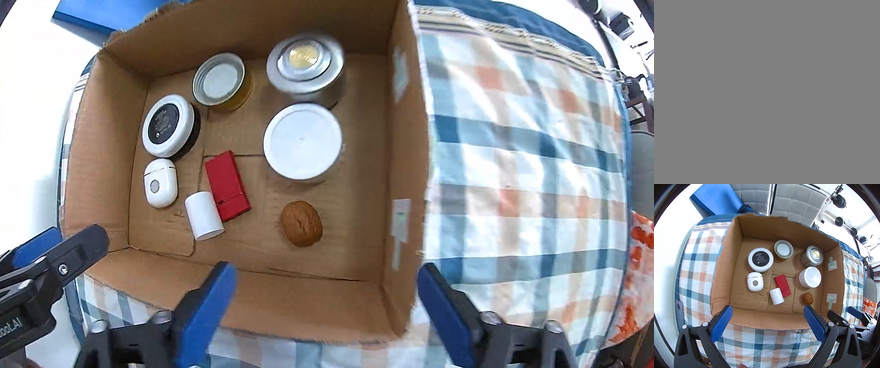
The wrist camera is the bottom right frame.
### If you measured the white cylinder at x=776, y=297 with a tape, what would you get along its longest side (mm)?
42 mm

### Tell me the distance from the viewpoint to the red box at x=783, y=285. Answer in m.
0.256 m

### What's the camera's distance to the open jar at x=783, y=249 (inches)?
9.9 in

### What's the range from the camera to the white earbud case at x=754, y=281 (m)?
0.229 m

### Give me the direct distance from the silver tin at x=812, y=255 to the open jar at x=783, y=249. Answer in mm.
89 mm

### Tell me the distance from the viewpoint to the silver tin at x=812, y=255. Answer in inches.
8.8 in

